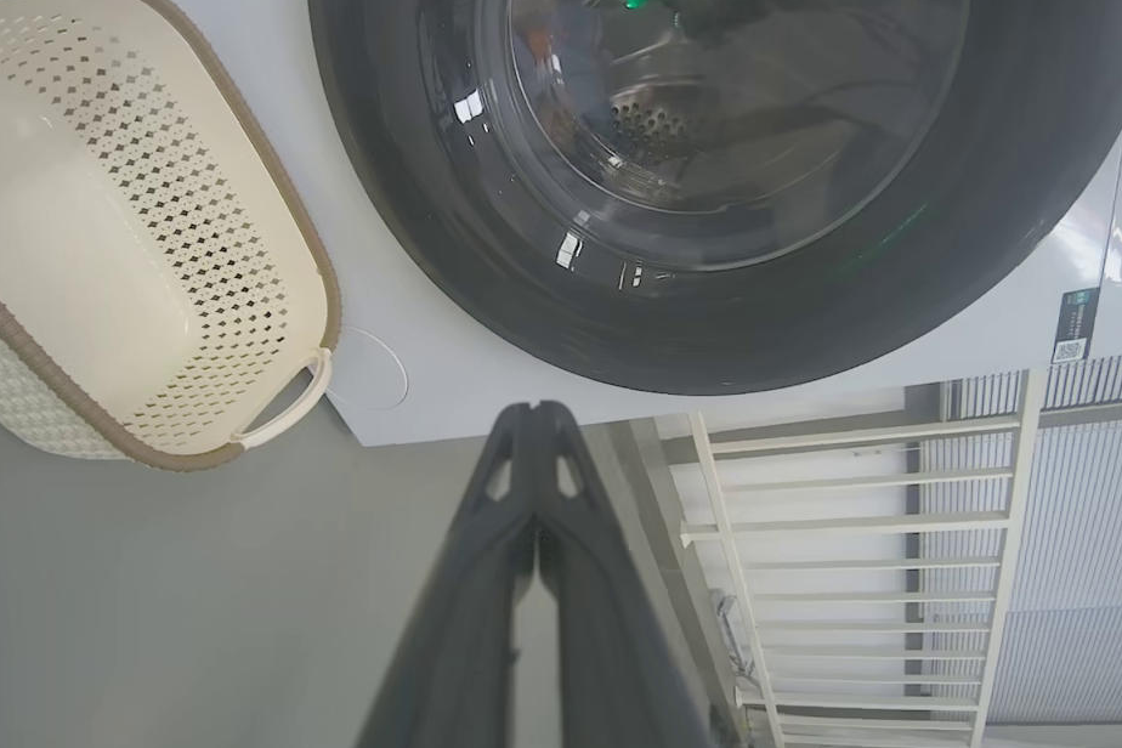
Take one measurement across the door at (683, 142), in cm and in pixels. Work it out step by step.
Physical span ≈ 44.2 cm
Endpoints: (344, 142), (1112, 142)
Apparent span = 1112 - 344 = 768 px
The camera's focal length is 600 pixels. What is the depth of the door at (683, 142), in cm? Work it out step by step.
Distance from the camera = focal length · physical span / apparent span = 600 · 44.2 / 768 = 34.5 cm
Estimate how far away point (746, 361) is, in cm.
42.2
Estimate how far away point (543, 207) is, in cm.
43.6
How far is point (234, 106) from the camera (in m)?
0.42
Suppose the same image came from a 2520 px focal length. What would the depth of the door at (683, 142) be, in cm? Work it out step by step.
Distance from the camera = focal length · physical span / apparent span = 2520 · 44.2 / 768 = 145.0 cm
